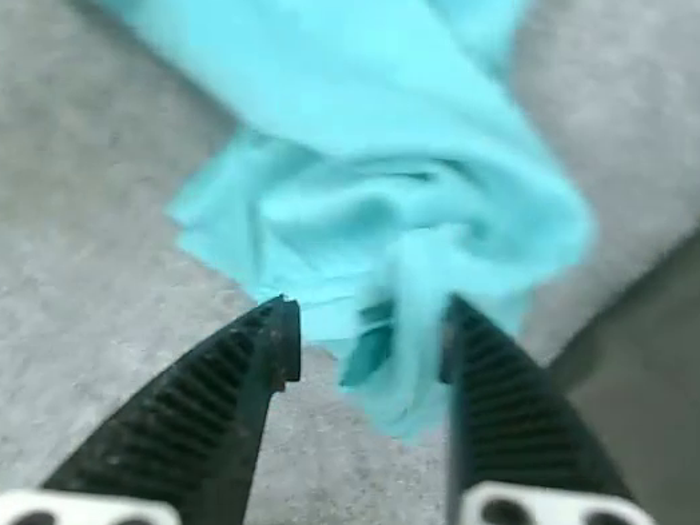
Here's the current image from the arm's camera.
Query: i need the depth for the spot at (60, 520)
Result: Approx. 0.074 meters.
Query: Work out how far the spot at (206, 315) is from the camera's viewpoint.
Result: Approx. 0.232 meters.
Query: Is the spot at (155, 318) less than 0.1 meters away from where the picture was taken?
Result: No.
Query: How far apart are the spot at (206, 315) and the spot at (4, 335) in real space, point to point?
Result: Approx. 0.073 meters.
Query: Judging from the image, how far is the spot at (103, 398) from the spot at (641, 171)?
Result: Approx. 0.219 meters.
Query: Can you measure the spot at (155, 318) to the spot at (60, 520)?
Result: Approx. 0.162 meters.
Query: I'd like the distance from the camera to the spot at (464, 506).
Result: Approx. 0.078 meters.
